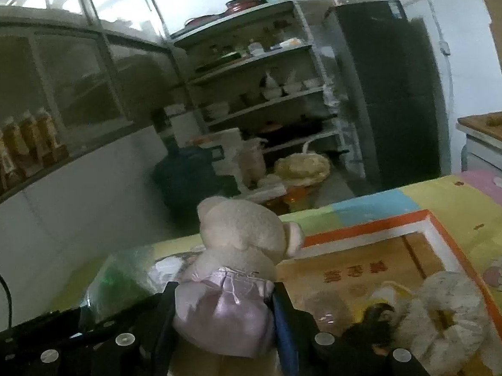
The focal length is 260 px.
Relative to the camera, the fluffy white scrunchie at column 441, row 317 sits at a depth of 16.7 centimetres.
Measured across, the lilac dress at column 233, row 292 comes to 3.8 centimetres.
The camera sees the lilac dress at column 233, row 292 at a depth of 10.3 centimetres.
